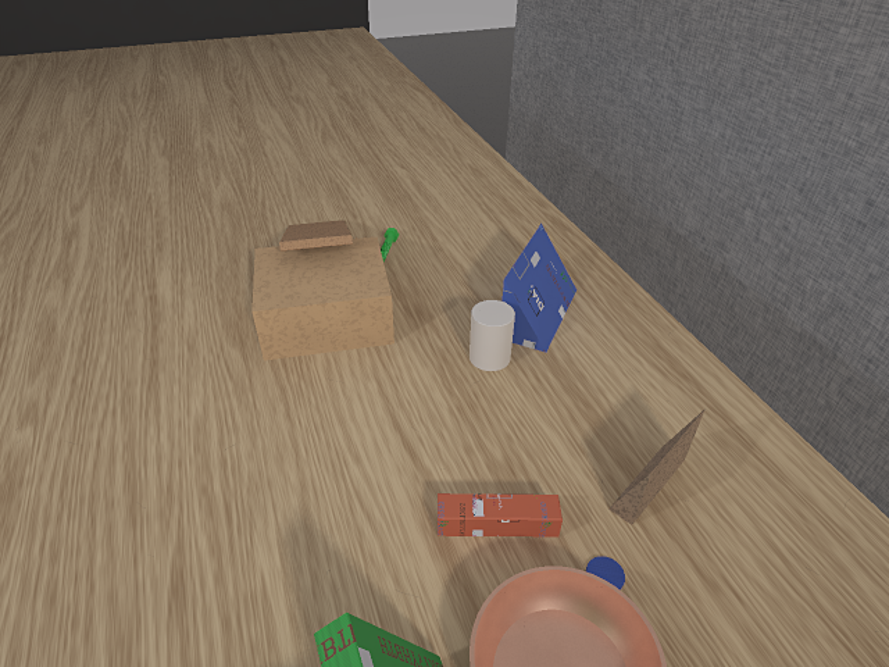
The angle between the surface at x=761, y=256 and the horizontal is 90°.
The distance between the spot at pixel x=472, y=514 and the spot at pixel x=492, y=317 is 14.8 cm.
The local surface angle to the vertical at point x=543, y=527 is 1°.
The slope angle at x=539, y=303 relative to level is 55°.
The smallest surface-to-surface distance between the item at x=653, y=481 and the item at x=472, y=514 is 3.2 cm.
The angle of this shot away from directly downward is 50°.
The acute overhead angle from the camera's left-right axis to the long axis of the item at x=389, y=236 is 80°.
